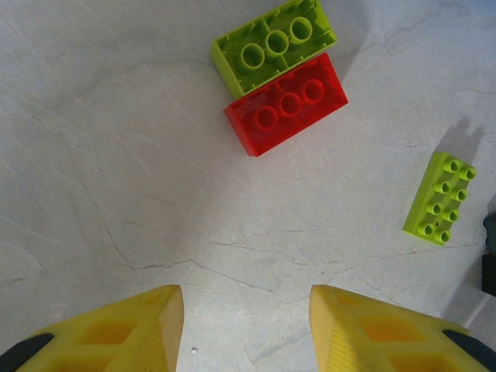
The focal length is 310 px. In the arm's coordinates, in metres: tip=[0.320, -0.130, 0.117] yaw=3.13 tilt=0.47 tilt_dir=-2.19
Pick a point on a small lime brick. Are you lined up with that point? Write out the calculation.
Small lime brick: at (440, 198)
Spot straight below the gripper: (200, 233)
Gap right in the image ≈ 0.171 m
Gap up in the image ≈ 0.016 m
Image right, in the arm's axes = (cos(yaw), sin(yaw)) = (cos(3.13), sin(3.13)) = (-1.000, 0.012)
Image up, in the arm's axes = (-sin(yaw), cos(yaw)) = (-0.012, -1.000)
Move = gap right × image right + gap up × image up = 0.171 × (-1.000, 0.012) + 0.016 × (-0.012, -1.000) = (-0.171, -0.014) m
New position = tip + move = (0.320, -0.130) + (-0.171, -0.014) = (0.149, -0.144) m
Distance to move = √((-0.171)² + (-0.014)²) = 0.172 m
Lined up (within 0.02 m)? 0.172 ≥ 0.02, so no
